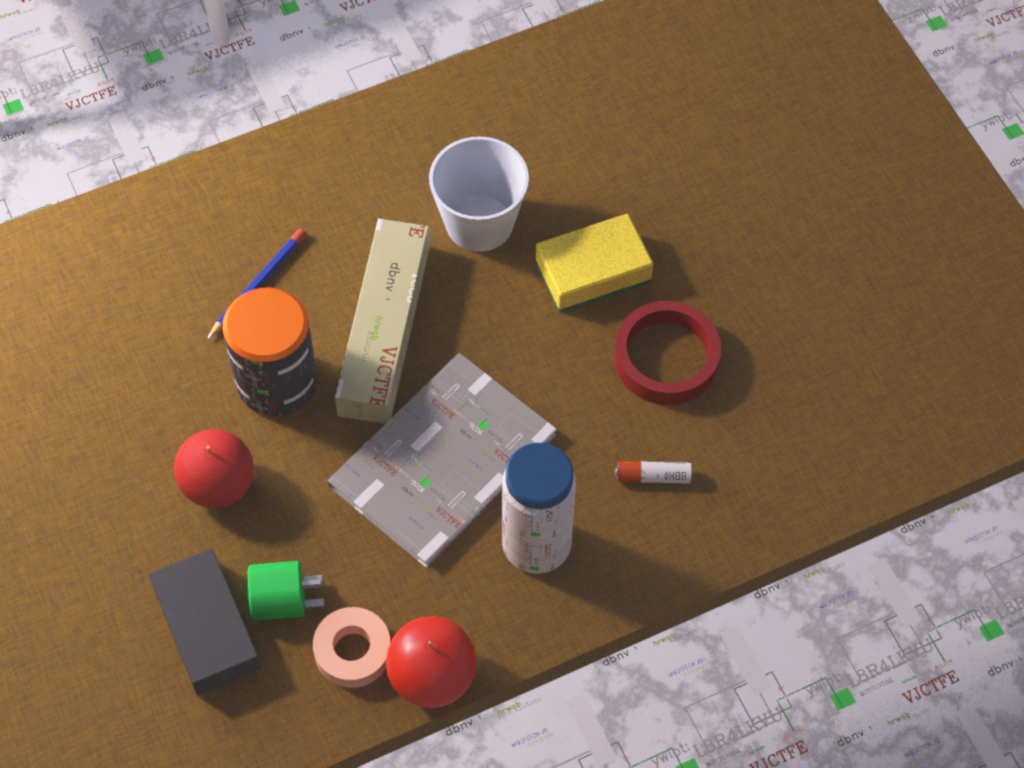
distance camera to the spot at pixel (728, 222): 1.95 m
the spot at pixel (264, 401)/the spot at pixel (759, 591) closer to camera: The spot at pixel (264, 401)
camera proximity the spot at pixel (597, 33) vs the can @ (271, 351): The can @ (271, 351)
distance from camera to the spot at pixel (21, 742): 1.70 m
